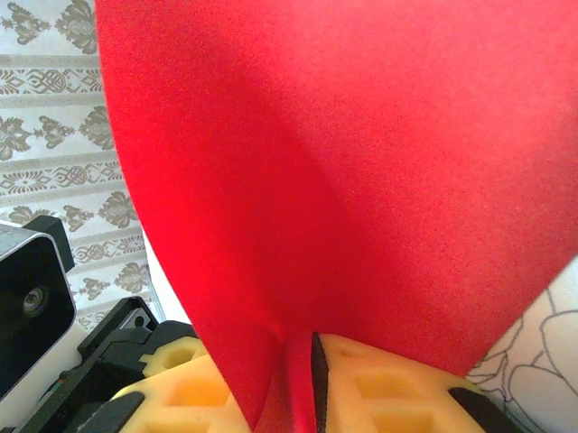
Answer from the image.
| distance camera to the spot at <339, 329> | 0.087 metres. |
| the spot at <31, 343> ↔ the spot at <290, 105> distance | 0.115 metres. |
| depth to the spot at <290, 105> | 0.073 metres. |
